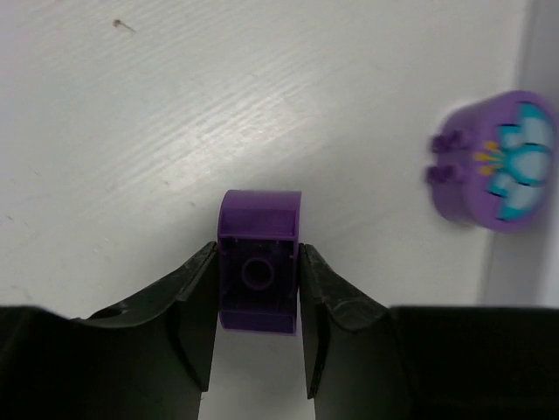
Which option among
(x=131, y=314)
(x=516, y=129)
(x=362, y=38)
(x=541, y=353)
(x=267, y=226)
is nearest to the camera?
(x=541, y=353)

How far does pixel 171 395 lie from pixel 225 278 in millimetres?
59

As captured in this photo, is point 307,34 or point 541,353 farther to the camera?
point 307,34

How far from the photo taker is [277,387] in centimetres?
18.9

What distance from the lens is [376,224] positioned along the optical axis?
18.7cm

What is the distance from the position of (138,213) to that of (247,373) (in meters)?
0.103

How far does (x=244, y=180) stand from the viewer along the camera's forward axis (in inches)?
6.97

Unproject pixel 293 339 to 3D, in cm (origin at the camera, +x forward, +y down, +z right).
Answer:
(18.7, 6.9, 1.1)

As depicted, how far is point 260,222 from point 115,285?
9.3cm

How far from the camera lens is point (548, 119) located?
0.514ft

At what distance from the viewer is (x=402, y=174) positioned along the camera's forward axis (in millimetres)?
186

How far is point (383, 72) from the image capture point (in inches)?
7.10

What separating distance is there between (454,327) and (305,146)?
0.154 m

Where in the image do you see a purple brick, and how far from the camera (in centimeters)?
[258,218], 13.1 centimeters

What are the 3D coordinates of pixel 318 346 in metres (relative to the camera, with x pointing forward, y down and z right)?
(0.086, 0.034, 0.011)

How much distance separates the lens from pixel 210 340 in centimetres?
11.9

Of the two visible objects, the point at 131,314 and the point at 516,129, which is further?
the point at 516,129

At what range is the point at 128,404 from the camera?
0.062 meters
